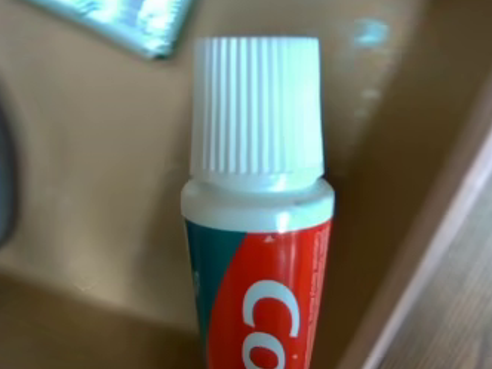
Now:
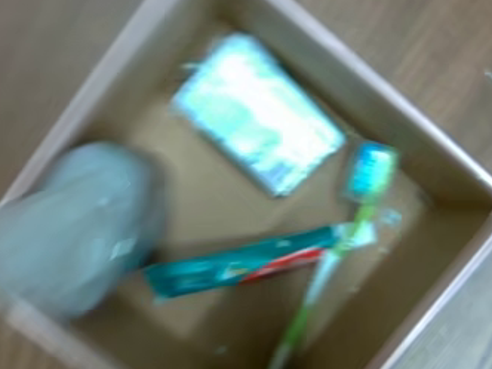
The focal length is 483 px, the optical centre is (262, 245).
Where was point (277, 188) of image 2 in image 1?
[149, 43]
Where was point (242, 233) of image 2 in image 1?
[139, 136]
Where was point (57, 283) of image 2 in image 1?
out of view
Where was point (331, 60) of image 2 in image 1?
out of view
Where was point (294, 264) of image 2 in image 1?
hidden
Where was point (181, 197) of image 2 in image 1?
[26, 109]
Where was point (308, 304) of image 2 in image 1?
hidden
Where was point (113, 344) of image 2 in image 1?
out of view
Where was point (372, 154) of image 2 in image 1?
out of view
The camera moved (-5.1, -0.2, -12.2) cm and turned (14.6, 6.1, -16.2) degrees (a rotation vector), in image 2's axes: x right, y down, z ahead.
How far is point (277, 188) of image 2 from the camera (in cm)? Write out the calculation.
Match in image 1: (149, 43)
Lens distortion: small
Without the rotation = (149, 43) rotated by (-14.6, -6.1, 16.2) degrees = (146, 143)
Shift in x = 146 - 277 = -131 px
Pixels from centre = 146 - 262 = -116 px
Depth = (focal length · move right - pixels from centre · move ahead) / shift = (483 · (-5.1) - (-116) · (-12.2)) / (-131) = (-2463.3 - 1415.2) / (-131) = -3878.5 / (-131) = 29.6 cm
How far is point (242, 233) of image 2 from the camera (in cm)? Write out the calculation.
Match in image 1: (139, 136)
Lens distortion: small
Without the rotation = (139, 136) rotated by (-14.6, -6.1, 16.2) degrees = (107, 221)
Shift in x = 107 - 242 = -135 px
Pixels from centre = 107 - 262 = -155 px
Depth = (focal length · move right - pixels from centre · move ahead) / shift = (483 · (-5.1) - (-155) · (-12.2)) / (-135) = (-2463.3 - 1891) / (-135) = -4354.3 / (-135) = 32.3 cm
